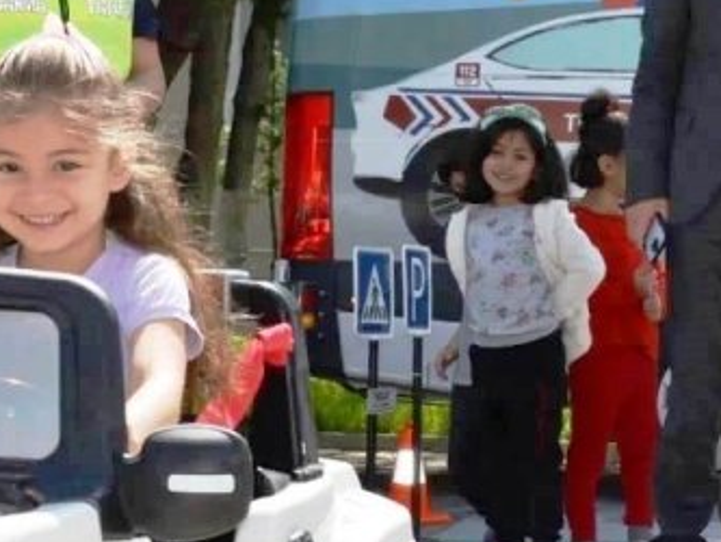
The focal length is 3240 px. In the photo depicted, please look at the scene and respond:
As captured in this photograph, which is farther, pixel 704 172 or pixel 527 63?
pixel 527 63

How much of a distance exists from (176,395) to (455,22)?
845cm

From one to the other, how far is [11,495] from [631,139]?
5026mm

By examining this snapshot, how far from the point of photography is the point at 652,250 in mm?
10982

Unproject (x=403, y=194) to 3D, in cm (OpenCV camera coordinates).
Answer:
(17, -30, 1272)

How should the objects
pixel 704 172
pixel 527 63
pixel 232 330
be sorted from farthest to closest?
1. pixel 527 63
2. pixel 704 172
3. pixel 232 330

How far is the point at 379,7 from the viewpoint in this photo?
41.7 ft

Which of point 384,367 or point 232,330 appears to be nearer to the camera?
point 232,330

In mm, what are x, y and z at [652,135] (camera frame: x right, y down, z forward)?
(796, -368, 8818)

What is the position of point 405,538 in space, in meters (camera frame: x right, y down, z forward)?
(0.07, 0.41, 5.00)

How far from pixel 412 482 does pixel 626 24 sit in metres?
2.62

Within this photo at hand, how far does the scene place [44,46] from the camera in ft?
15.0

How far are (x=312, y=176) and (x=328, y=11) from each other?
65 centimetres

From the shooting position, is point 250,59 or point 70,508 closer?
point 70,508

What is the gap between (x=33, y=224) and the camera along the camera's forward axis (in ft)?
15.0

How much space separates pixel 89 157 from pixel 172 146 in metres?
0.47

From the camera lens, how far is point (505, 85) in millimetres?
12608

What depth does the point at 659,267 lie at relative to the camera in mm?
10925

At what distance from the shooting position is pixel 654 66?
882cm

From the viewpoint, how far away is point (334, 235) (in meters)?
12.7

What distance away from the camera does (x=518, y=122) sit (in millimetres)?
10161

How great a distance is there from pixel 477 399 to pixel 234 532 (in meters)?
5.76

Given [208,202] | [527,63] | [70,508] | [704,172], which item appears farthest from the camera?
[208,202]
